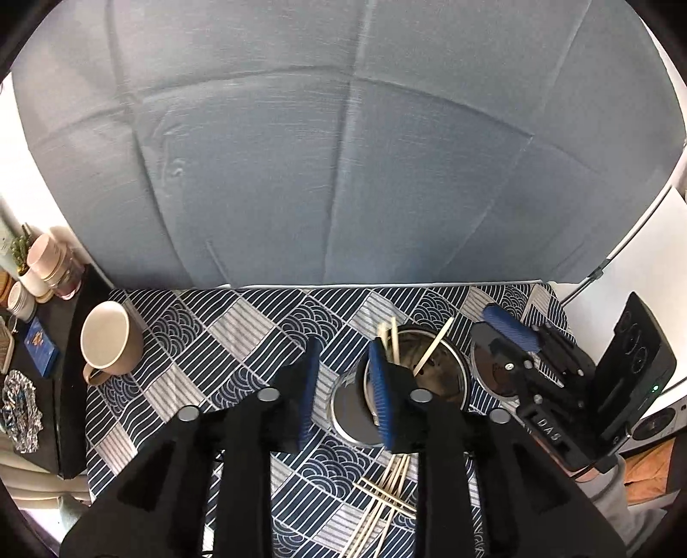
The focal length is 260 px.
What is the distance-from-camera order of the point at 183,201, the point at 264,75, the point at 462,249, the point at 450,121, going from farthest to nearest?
the point at 462,249 → the point at 183,201 → the point at 450,121 → the point at 264,75

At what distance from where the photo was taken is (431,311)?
1.375ft

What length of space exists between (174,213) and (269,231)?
11.7 cm

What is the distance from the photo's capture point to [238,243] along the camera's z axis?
30.6 cm

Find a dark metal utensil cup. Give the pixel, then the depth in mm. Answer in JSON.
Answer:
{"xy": [434, 369], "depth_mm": 217}

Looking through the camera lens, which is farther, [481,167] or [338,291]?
[338,291]

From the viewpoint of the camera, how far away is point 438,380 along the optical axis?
21.4 centimetres

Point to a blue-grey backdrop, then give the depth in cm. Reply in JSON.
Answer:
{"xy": [344, 150], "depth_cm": 21.9}

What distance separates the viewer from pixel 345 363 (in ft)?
1.149

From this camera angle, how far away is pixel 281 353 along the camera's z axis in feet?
1.123

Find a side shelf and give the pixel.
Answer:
(70, 358)

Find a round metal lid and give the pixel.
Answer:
(352,412)

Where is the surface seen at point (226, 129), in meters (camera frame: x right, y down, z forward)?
(-0.100, -0.130, 0.182)

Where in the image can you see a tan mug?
(110, 344)

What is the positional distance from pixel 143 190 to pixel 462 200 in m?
0.364

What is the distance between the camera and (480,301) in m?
0.446

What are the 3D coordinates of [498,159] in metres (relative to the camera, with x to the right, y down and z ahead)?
(0.170, -0.135, 0.232)

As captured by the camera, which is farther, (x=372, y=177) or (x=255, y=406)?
(x=372, y=177)

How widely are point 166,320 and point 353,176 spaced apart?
331 mm

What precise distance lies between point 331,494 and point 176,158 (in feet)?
1.335

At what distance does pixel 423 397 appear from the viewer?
0.080m

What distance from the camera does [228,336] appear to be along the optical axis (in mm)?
341
